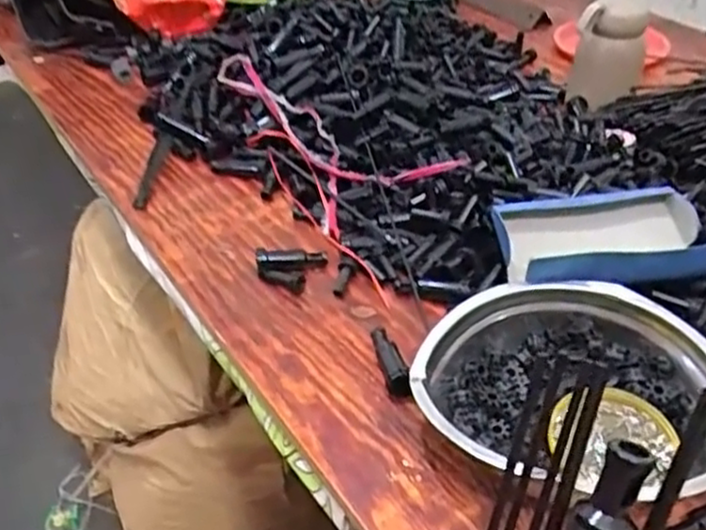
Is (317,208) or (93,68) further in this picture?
(93,68)

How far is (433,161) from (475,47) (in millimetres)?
394

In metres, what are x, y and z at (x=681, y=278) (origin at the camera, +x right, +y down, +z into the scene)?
(0.271, 0.011, 0.595)

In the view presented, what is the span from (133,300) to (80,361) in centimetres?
18.9

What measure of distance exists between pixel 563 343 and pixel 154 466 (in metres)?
0.734

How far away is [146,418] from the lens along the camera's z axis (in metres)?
1.003

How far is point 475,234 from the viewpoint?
0.685m

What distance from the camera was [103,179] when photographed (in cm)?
80.0

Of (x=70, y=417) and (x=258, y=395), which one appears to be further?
(x=70, y=417)

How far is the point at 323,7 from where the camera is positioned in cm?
102.4

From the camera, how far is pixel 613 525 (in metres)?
0.198

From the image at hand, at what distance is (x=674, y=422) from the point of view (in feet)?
1.670

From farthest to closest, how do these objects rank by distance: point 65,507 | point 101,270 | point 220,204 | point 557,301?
point 65,507
point 101,270
point 220,204
point 557,301

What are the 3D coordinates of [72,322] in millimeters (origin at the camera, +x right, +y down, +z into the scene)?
(-445, 92, 1130)

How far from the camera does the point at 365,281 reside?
0.663 m

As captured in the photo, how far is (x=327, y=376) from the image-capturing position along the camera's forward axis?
23.09 inches

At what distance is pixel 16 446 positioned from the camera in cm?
153.2

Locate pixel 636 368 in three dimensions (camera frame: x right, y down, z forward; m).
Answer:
(0.211, 0.077, 0.531)

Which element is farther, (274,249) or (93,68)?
(93,68)

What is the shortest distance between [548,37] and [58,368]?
3.134ft

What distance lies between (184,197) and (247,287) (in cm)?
17.2

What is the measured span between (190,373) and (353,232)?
13.75 inches

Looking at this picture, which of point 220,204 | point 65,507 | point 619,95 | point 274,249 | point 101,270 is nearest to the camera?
point 274,249
